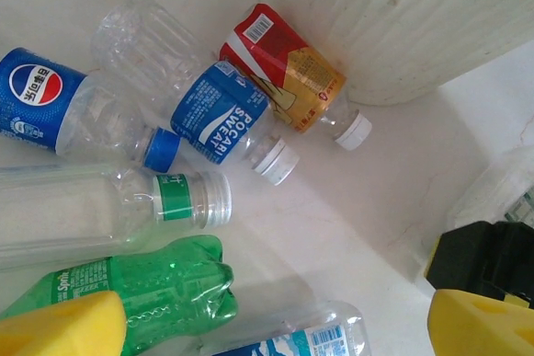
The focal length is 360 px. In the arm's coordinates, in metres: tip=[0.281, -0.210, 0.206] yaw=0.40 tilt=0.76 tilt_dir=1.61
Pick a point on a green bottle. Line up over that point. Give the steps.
Green bottle: pixel (132, 291)
Going straight down, the gripper lands at: (204, 287)
Offset right in the image ≈ -0.041 m
Offset up in the image ≈ -0.001 m
Image right, in the arm's axes = (cos(yaw), sin(yaw)) = (cos(0.40), sin(0.40)) = (0.921, 0.389)
Image up, in the arm's axes = (-sin(yaw), cos(yaw)) = (-0.389, 0.921)
Move = offset right × image right + offset up × image up = -0.041 × (0.921, 0.389) + (-0.001) × (-0.389, 0.921) = (-0.037, -0.017) m
New position = tip + move = (0.281, -0.210) + (-0.037, -0.017) = (0.244, -0.227) m
Length of the move = √((-0.037)² + (-0.017)²) = 0.041 m
Lined up before moving (within 0.02 m)? 0.041 ≥ 0.02, so no
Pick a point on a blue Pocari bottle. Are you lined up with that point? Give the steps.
Blue Pocari bottle: pixel (219, 120)
Going straight down, the gripper lands at: (204, 287)
Offset right in the image ≈ 0.005 m
Offset up in the image ≈ 0.104 m
Image right, in the arm's axes = (cos(yaw), sin(yaw)) = (cos(0.40), sin(0.40)) = (0.921, 0.389)
Image up, in the arm's axes = (-sin(yaw), cos(yaw)) = (-0.389, 0.921)
Move = offset right × image right + offset up × image up = 0.005 × (0.921, 0.389) + 0.104 × (-0.389, 0.921) = (-0.036, 0.098) m
New position = tip + move = (0.281, -0.210) + (-0.036, 0.098) = (0.245, -0.112) m
Length of the move = √((-0.036)² + 0.098²) = 0.104 m
Lined up (within 0.02 m)? 0.104 ≥ 0.02, so no
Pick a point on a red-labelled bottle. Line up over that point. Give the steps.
Red-labelled bottle: pixel (283, 69)
Going straight down, the gripper lands at: (204, 287)
Offset right in the image ≈ 0.051 m
Offset up in the image ≈ 0.151 m
Image right, in the arm's axes = (cos(yaw), sin(yaw)) = (cos(0.40), sin(0.40)) = (0.921, 0.389)
Image up, in the arm's axes = (-sin(yaw), cos(yaw)) = (-0.389, 0.921)
Move = offset right × image right + offset up × image up = 0.051 × (0.921, 0.389) + 0.151 × (-0.389, 0.921) = (-0.012, 0.159) m
New position = tip + move = (0.281, -0.210) + (-0.012, 0.159) = (0.269, -0.051) m
Length of the move = √((-0.012)² + 0.159²) = 0.159 m
Lined up before moving (within 0.02 m)? 0.159 ≥ 0.02, so no
